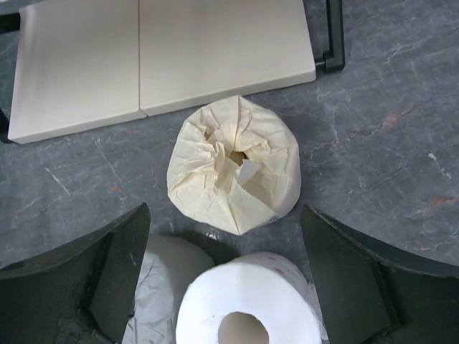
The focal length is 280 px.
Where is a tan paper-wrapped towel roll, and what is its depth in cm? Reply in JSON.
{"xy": [234, 175], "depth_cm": 20.3}
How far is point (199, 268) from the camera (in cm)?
28.2
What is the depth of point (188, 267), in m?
0.263
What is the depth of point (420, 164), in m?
0.298
